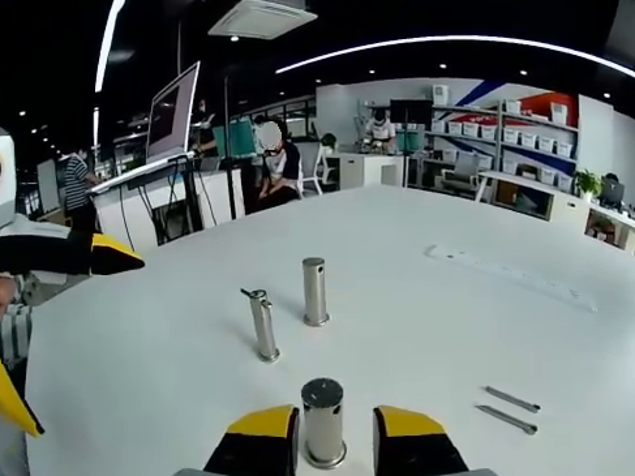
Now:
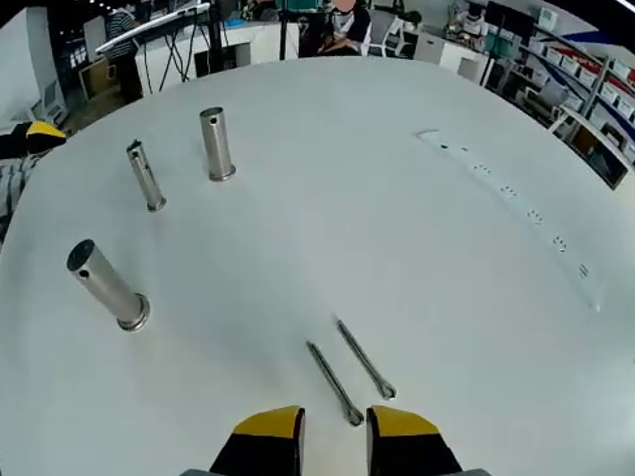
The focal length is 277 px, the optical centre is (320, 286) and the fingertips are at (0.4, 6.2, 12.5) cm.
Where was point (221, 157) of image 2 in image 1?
[319, 304]
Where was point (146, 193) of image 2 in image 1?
[262, 343]
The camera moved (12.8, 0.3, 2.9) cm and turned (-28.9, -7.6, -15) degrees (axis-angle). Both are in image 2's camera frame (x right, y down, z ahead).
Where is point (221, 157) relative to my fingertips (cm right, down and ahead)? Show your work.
Match in image 1: (319, 304)
Lens distortion: too large to triangulate
Depth ≈ 20.2 cm
Right of the camera ≈ -8.3 cm
Down from the camera ≈ -10.8 cm
Offset = (right, down, depth) − fingertips = (-8.3, -10.8, 20.2) − (0.4, 6.2, 12.5) = (-8.7, -17.0, 7.7) cm
Would closing now pinch that exact spot? no
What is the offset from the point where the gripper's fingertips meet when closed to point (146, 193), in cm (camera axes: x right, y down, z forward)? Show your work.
Match in image 1: (262, 343)
Lens distortion: too large to triangulate
Depth ≈ 18.3 cm
Right of the camera ≈ -14.1 cm
Down from the camera ≈ -7.6 cm
Offset = (right, down, depth) − fingertips = (-14.1, -7.6, 18.3) − (0.4, 6.2, 12.5) = (-14.5, -13.8, 5.8) cm
Would closing now pinch that exact spot? no
